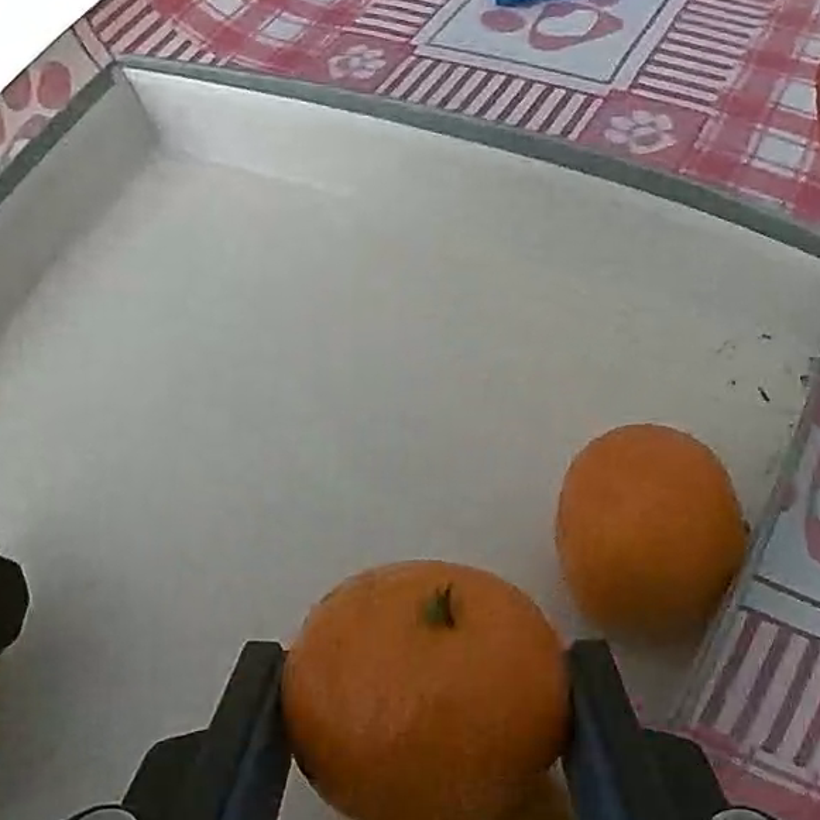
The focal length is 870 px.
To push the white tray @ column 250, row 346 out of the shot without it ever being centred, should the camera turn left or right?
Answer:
Right
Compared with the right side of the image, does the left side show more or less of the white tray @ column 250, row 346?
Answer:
More
